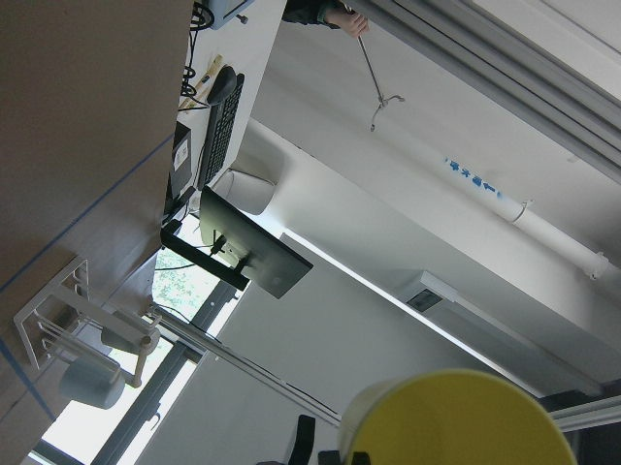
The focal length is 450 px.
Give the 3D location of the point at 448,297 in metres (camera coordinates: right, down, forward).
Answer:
(0.814, 0.371, 2.666)

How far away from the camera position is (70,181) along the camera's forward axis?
22.19 inches

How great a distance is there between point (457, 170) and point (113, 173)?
2173 millimetres

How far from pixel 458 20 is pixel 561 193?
2.69m

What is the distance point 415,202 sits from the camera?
8.138 ft

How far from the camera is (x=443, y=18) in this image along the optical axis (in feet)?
1.45

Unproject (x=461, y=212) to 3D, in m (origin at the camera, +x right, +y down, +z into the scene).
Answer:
(0.848, -0.127, 2.545)

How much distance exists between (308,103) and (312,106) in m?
0.03

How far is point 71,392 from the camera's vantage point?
0.74 m

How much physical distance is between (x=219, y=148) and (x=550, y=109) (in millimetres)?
1132

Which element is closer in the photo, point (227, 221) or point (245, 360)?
point (227, 221)

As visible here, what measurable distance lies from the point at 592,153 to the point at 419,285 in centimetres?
227.9

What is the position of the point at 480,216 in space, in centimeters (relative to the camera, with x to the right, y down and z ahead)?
(96.8, -10.7, 257.3)

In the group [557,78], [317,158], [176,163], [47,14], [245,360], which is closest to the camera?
[47,14]

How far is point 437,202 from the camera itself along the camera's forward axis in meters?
2.52

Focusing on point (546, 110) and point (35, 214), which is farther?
point (35, 214)

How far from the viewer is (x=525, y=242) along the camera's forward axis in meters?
2.60

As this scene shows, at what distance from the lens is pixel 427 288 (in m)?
2.66

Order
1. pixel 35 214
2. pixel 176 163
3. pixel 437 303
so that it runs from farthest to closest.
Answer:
pixel 437 303 → pixel 176 163 → pixel 35 214

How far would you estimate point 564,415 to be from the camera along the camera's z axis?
2.850 feet

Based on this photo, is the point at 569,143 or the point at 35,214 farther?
the point at 35,214

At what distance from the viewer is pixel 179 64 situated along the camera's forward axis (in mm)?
652

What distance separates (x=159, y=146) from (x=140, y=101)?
0.16 m
